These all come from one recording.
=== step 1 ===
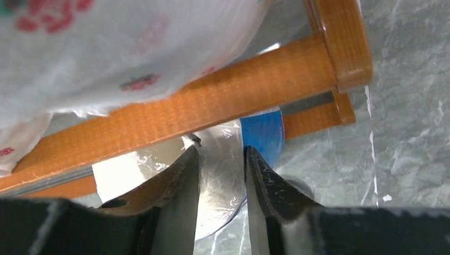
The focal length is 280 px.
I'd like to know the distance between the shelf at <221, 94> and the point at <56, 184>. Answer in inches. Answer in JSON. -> {"result_in": 12.4}
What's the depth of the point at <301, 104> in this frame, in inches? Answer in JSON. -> {"result_in": 9.5}
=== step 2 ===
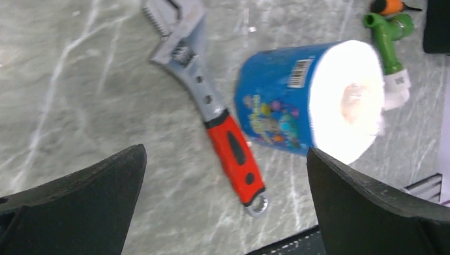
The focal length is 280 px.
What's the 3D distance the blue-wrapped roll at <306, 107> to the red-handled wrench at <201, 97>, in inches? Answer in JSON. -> {"result_in": 3.8}
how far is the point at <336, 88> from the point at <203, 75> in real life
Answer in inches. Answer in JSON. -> {"result_in": 4.6}
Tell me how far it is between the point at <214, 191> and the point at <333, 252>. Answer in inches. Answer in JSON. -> {"result_in": 7.6}
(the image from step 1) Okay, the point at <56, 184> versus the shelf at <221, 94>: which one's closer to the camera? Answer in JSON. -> {"result": "shelf at <221, 94>"}
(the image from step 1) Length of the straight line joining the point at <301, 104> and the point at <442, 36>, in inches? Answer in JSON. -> {"result_in": 4.7}
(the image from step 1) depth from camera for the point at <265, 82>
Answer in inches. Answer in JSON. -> {"result_in": 4.0}
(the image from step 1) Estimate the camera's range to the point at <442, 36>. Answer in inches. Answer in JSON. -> {"result_in": 8.2}
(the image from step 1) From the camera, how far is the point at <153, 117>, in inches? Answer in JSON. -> {"result_in": 4.7}
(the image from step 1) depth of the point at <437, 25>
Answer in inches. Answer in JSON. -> {"result_in": 8.2}
